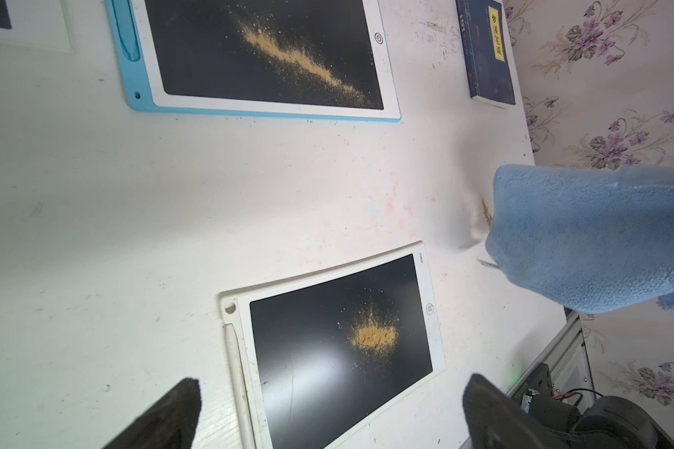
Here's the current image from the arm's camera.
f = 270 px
Starting a slow upward pan at the bottom of the picture, which would a viewer see before the other: the drawing tablet located at [339, 342] or the blue-framed tablet located at [221, 57]?
the drawing tablet

Printing this photo line by line beginning at the top, would the drawing tablet located at [339, 342] start printing later than the blue-framed tablet located at [221, 57]?
yes

Sideways bump of the blue-framed tablet located at [221, 57] with the gripper: trailing edge is left or right, camera view?
right

Asked to hand over the right-hand one of the two as seen in the picture, which would you give, the drawing tablet located at [339, 342] or the blue-framed tablet located at [221, 57]?
the drawing tablet

